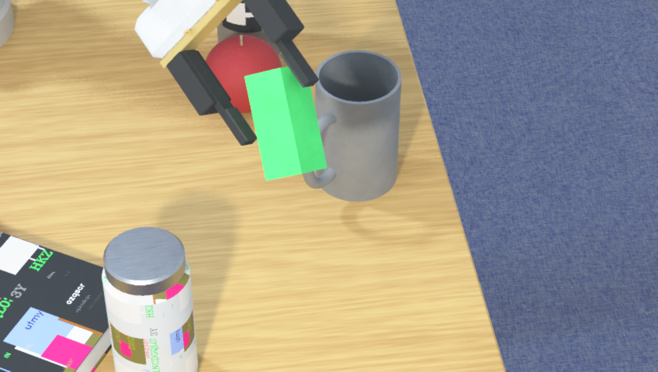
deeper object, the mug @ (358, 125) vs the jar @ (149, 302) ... mug
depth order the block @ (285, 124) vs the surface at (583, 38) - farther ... surface at (583, 38)
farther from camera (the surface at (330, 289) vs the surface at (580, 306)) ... surface at (580, 306)
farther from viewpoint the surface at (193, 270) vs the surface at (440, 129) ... surface at (440, 129)
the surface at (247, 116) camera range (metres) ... 1.35
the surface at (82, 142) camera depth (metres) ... 1.32
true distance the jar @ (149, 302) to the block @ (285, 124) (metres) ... 0.17
